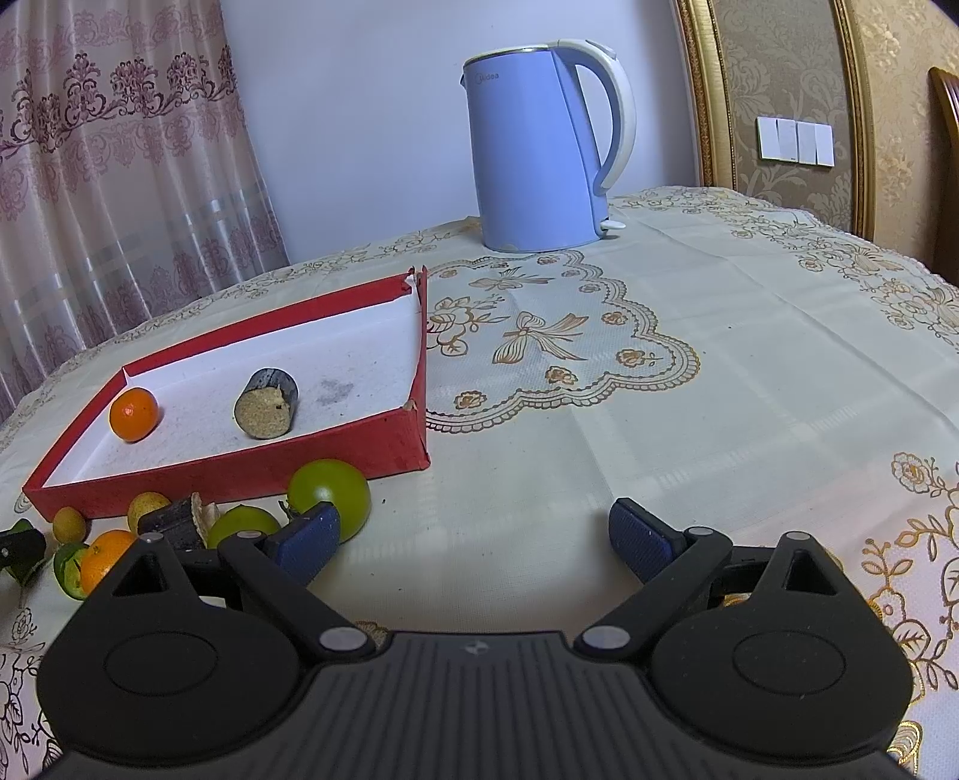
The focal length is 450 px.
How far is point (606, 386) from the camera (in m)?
0.23
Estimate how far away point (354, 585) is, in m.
0.15
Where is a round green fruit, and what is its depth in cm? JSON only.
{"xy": [330, 489], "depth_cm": 16.1}
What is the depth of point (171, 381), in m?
0.35
